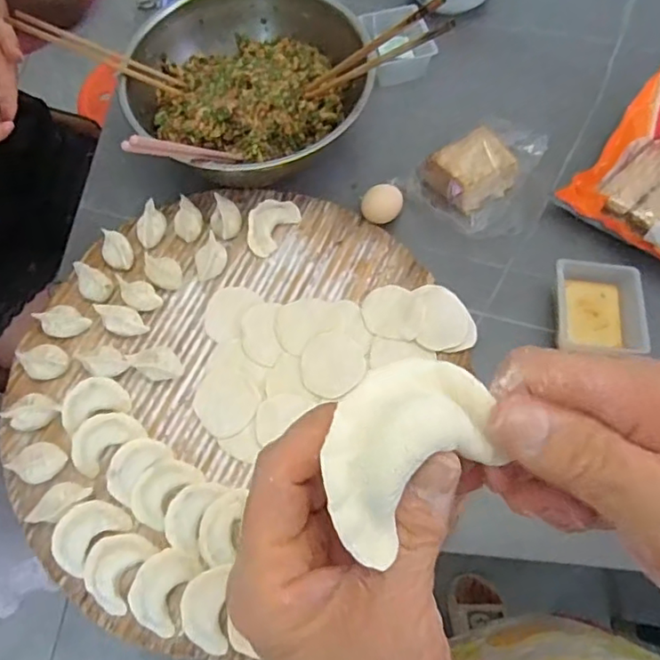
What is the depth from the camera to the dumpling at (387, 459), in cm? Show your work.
Edge pixels: (333, 525), (485, 386)
True size parallel to the image plane ≈ 6.1 cm
Size in the image = √((485 − 333)² + (525 − 386)²) = 206 px
Focal length ≈ 570 px
Distance = focal length × true size ÷ size in the image = 570 × 6.1 ÷ 206 = 16.9 cm
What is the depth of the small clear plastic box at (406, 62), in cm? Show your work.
Edge pixels: (391, 8), (412, 81)
True size parallel to the image plane ≈ 9.3 cm
Size in the image = √((412 − 391)² + (81 − 8)²) = 76 px
Distance = focal length × true size ÷ size in the image = 570 × 9.3 ÷ 76 = 69.8 cm
